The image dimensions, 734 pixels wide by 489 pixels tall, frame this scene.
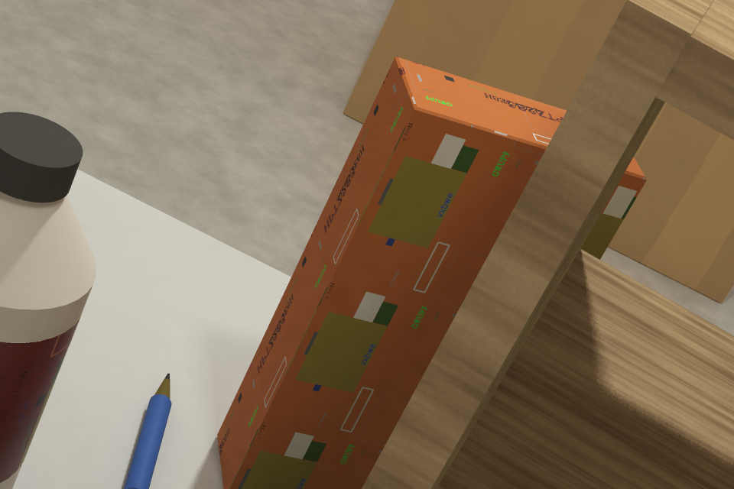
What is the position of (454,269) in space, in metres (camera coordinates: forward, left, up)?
(0.535, -0.030, -0.009)

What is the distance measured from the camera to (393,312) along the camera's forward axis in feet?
1.78

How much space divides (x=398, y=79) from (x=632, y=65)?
0.28 m

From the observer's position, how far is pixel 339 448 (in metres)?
0.57

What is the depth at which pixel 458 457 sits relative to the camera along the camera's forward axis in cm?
38.3

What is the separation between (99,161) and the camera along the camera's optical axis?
221.4 cm

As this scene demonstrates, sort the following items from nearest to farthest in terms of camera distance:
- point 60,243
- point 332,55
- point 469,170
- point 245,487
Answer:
point 60,243
point 469,170
point 245,487
point 332,55

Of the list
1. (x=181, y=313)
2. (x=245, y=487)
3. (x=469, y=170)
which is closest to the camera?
(x=469, y=170)

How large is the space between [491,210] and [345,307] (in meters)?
0.06

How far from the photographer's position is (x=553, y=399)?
0.42m

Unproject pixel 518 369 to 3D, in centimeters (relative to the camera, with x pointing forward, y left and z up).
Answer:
(42.9, -4.2, -3.5)

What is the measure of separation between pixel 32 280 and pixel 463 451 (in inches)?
6.17

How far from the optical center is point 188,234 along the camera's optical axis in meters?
0.72

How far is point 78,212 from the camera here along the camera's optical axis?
0.70m

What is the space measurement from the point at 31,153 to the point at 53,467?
0.14m

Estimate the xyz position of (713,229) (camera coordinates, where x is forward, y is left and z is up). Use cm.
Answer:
(260.9, -58.6, 2.5)

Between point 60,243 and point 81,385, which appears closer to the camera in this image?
point 60,243

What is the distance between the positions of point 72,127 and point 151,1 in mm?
548

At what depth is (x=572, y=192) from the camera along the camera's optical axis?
0.842 feet

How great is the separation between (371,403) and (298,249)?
167.7 cm

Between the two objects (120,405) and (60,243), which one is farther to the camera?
(120,405)

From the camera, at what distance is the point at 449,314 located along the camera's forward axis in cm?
54.6
